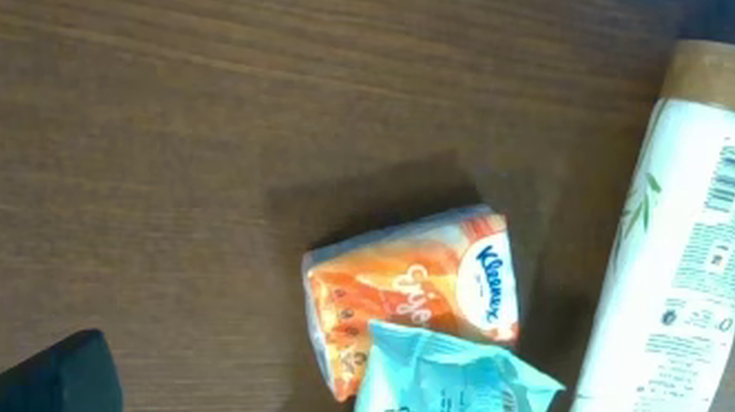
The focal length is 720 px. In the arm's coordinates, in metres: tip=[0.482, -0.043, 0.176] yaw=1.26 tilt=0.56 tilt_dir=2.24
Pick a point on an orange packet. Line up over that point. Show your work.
Orange packet: pixel (423, 273)
Spot straight below the gripper: (312, 200)
Gap right in the image ≈ 0.036 m
Gap up in the image ≈ -0.024 m
Image right, in the arm's axes = (cos(yaw), sin(yaw)) = (cos(1.26), sin(1.26)) = (0.306, 0.952)
Image up, in the arm's axes = (-sin(yaw), cos(yaw)) = (-0.952, 0.306)
Move = gap right * image right + gap up * image up = 0.036 * (0.306, 0.952) + (-0.024) * (-0.952, 0.306) = (0.034, 0.027) m
Target = tip + move = (0.482, -0.043) + (0.034, 0.027) = (0.516, -0.016) m
Length of the move = sqrt(0.034^2 + 0.027^2) = 0.043 m
Lined up already (within 0.02 m)? 0.043 >= 0.02, so no
